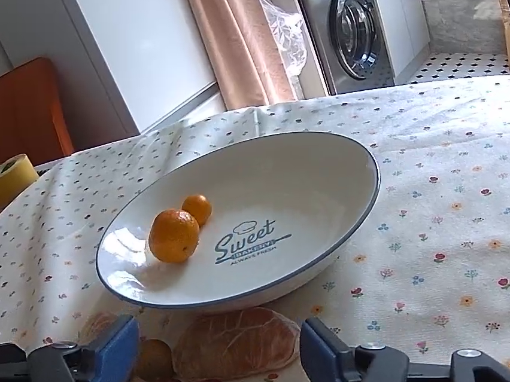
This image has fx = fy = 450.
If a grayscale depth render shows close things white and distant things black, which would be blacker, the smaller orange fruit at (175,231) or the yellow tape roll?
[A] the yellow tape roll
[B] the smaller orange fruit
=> [A] the yellow tape roll
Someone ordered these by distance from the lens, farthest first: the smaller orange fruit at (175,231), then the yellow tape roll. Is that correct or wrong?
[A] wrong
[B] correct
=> [A] wrong
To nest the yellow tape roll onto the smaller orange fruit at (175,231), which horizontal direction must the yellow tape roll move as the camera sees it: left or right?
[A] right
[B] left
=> [A] right
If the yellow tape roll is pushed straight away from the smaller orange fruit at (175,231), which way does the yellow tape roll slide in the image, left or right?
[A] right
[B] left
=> [B] left
